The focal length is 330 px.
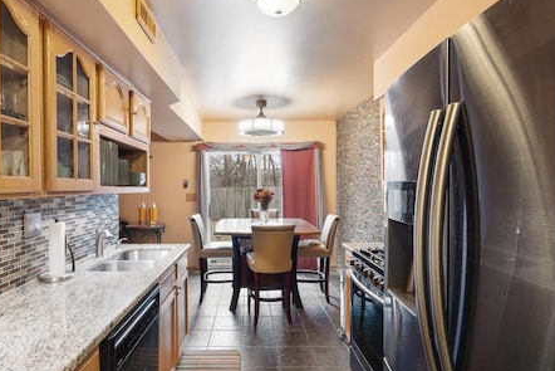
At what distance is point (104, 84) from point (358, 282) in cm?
201

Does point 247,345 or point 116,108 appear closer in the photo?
point 116,108

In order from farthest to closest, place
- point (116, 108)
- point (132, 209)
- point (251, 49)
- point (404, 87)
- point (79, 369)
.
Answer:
point (132, 209) → point (251, 49) → point (116, 108) → point (404, 87) → point (79, 369)

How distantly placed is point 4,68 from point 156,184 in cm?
427

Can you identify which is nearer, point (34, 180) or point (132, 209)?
point (34, 180)

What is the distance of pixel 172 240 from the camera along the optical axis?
17.1ft

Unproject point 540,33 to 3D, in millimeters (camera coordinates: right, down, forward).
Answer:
(466, -271, 643)

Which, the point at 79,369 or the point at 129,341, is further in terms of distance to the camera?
the point at 129,341

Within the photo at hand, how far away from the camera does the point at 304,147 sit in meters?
5.35

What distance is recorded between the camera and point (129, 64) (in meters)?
1.94

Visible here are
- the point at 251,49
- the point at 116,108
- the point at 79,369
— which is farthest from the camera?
the point at 251,49

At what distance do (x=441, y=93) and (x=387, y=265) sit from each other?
29.0 inches

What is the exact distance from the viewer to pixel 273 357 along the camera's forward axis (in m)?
2.60

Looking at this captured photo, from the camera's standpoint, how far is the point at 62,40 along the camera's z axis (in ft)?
4.65

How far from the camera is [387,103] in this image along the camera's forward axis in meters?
1.33

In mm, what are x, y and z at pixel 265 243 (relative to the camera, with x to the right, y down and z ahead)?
(-129, 547, 3060)

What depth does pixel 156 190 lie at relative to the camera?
5220 mm

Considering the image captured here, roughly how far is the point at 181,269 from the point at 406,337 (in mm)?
1653

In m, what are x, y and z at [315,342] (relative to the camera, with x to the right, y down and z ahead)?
(0.32, 1.37, 2.87)

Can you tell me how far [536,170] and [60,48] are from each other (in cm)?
174

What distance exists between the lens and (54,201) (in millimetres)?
1803

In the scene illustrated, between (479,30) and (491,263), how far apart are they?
20.1 inches

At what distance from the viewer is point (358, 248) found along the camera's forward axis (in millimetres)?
2655
